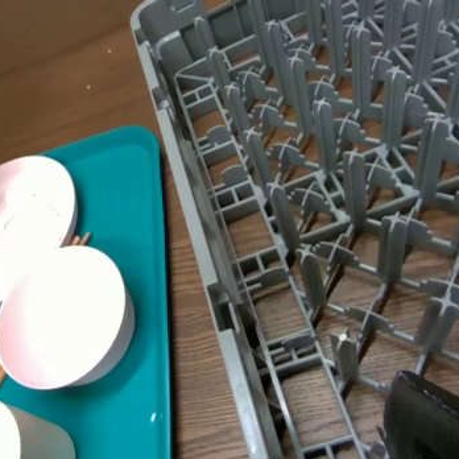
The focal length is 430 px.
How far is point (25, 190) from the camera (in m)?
0.494
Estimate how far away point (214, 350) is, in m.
0.337
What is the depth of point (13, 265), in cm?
44.9
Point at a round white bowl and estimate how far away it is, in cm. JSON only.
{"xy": [65, 325], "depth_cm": 37.9}
